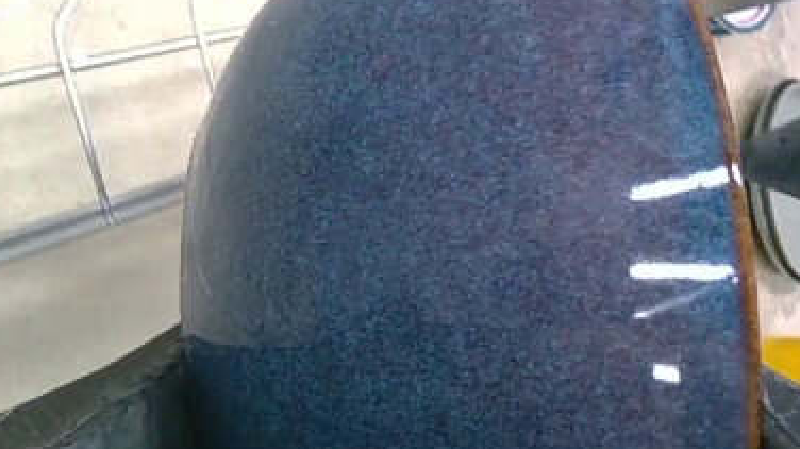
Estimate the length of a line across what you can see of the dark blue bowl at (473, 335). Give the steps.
Real size: about 6.8 cm
Edges: (184, 306), (752, 273)
Size in the image = sqrt((752 - 184)^2 + (306 - 273)^2) = 569 px
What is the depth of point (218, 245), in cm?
9.8
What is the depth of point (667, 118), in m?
0.087
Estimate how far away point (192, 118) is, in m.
0.278
